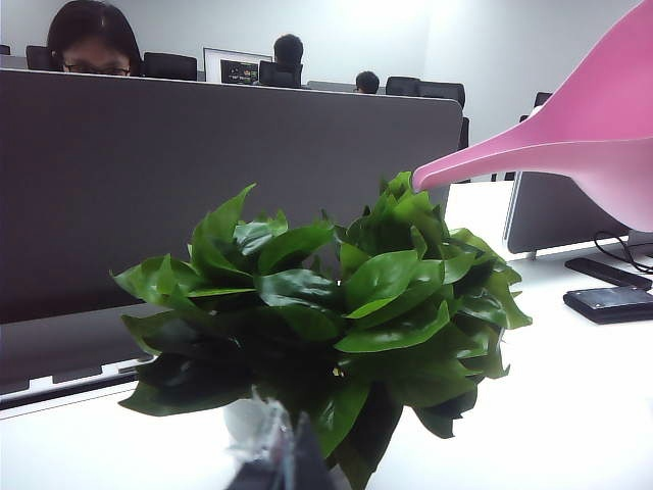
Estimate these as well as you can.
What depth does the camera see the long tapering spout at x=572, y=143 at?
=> Roughly 0.344 m.
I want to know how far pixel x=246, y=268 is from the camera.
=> Roughly 0.311 m.
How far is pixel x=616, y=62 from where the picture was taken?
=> Roughly 0.401 m.
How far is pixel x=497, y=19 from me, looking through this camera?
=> Roughly 3.512 m.
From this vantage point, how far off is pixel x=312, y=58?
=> Roughly 3.683 m.
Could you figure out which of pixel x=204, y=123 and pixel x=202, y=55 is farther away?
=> Pixel x=202, y=55.
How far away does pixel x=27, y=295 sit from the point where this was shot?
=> Roughly 0.608 m.
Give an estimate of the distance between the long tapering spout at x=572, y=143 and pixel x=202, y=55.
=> Roughly 3.485 m.
